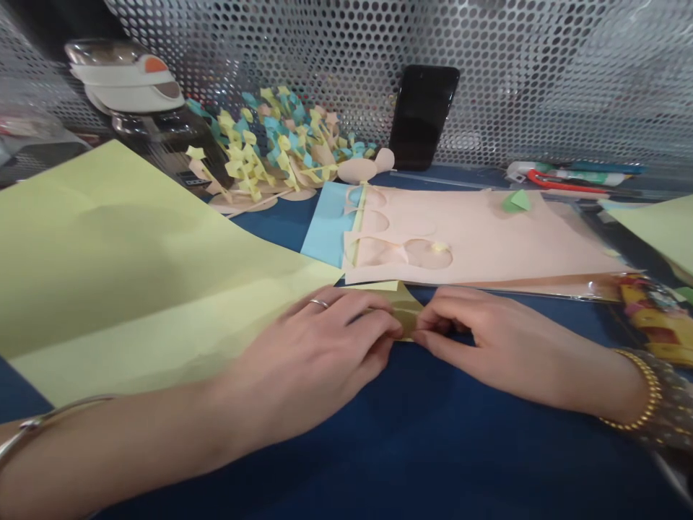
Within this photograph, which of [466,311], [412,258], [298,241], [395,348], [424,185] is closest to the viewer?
[466,311]

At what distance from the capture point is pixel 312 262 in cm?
24.1

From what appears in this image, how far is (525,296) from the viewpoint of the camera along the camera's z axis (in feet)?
0.695

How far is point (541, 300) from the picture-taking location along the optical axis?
209 millimetres

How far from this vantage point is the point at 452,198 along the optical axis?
0.327m

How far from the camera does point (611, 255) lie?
0.246 meters

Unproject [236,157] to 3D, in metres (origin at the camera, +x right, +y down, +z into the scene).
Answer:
(-0.116, -0.145, 0.250)

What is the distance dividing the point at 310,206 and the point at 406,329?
0.792 feet

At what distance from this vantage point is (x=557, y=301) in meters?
0.210

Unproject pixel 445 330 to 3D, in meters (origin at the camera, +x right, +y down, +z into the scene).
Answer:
(0.083, 0.078, 0.185)

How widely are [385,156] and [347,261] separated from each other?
249 mm

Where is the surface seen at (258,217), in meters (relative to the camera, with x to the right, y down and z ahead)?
(-0.113, -0.072, 0.300)

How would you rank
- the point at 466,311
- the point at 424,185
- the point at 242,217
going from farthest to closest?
the point at 424,185
the point at 242,217
the point at 466,311

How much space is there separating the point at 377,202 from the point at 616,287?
0.954 ft

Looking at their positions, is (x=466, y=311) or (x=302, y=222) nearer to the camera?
(x=466, y=311)

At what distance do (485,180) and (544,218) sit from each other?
0.129m

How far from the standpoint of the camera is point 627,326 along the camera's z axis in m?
0.193

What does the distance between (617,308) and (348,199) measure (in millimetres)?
332

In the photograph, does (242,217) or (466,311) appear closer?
(466,311)

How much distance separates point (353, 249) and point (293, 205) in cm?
13.6

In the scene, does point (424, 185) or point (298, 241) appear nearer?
point (298, 241)

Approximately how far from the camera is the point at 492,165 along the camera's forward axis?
0.394 m

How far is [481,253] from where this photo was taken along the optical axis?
0.823ft
